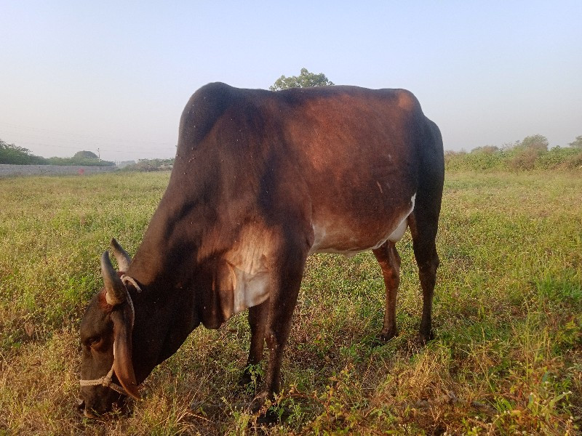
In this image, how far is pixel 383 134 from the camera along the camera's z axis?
346cm

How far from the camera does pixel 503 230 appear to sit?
252 inches

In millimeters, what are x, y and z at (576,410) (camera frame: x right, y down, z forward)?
(1657, 1121, 2328)

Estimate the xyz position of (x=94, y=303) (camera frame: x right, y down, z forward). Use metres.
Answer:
(-1.19, 0.52, 2.43)

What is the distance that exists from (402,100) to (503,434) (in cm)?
289

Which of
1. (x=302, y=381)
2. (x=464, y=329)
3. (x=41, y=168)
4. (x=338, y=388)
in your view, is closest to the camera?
(x=338, y=388)

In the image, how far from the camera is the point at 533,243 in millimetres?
5660

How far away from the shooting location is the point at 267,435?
241 centimetres

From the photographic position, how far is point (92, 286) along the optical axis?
422 cm

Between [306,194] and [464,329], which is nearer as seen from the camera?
[306,194]

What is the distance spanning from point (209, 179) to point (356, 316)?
7.14ft

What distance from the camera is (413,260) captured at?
5.54 meters

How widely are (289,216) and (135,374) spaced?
4.68 feet

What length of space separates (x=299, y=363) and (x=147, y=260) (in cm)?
154

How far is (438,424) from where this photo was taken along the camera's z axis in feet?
7.27

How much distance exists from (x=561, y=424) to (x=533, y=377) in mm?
237

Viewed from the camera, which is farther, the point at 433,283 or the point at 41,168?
the point at 41,168

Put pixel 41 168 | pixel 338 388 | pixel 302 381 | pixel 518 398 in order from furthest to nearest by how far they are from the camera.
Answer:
pixel 41 168 > pixel 302 381 > pixel 338 388 > pixel 518 398

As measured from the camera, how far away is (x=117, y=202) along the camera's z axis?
36.7 feet

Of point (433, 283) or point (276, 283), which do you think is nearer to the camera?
point (276, 283)

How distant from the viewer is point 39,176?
22672 mm

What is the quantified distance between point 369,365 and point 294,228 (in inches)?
51.3

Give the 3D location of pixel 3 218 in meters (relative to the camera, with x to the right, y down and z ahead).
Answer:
(-5.55, 0.01, 7.74)
